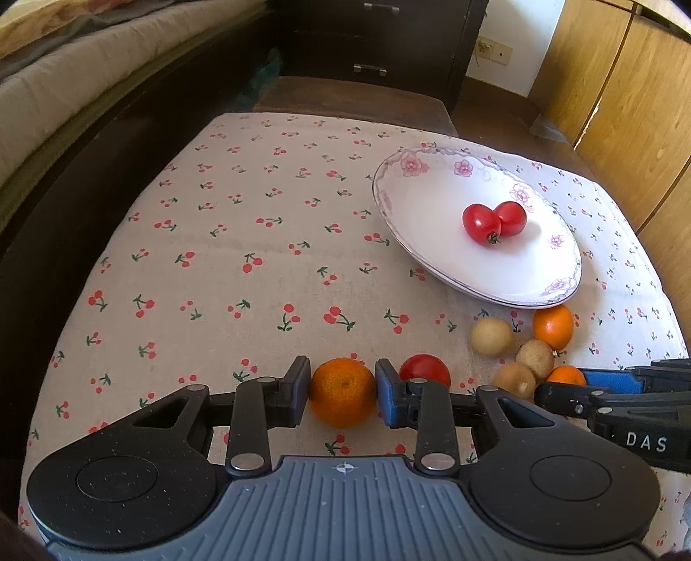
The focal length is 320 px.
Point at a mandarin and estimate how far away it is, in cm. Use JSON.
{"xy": [343, 392], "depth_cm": 13.4}
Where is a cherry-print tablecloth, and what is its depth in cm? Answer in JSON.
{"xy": [242, 241], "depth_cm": 21.7}
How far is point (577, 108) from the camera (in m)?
0.762
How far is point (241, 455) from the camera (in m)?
0.063
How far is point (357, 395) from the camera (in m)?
0.134
